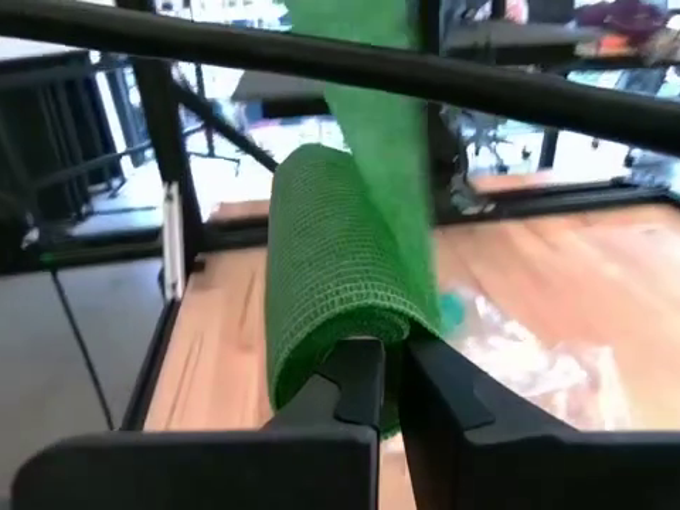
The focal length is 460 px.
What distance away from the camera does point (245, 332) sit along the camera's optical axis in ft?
1.628

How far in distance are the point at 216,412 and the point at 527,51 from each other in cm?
94.1

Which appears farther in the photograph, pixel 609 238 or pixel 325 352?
pixel 609 238

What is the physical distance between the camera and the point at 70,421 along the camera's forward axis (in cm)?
134.1

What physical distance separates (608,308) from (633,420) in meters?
0.159

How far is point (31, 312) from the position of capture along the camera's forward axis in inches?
72.72

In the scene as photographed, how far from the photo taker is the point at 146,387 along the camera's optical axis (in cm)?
43.4

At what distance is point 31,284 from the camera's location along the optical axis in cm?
204.7

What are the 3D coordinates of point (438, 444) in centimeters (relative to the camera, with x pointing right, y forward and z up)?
(1.5, 6.7, -2.8)

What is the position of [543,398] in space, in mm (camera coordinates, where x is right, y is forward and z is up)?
(175, 390, -124)

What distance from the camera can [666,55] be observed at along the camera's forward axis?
1947mm

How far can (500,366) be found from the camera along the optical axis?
0.425 metres

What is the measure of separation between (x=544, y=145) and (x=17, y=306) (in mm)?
2646

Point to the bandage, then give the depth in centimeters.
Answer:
[344,269], 10.0 centimeters

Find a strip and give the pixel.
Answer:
[388,149]

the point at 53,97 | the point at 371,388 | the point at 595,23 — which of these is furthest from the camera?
the point at 53,97

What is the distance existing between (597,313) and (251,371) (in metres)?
0.367

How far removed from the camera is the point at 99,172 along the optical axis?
2939 millimetres

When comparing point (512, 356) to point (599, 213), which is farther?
point (599, 213)
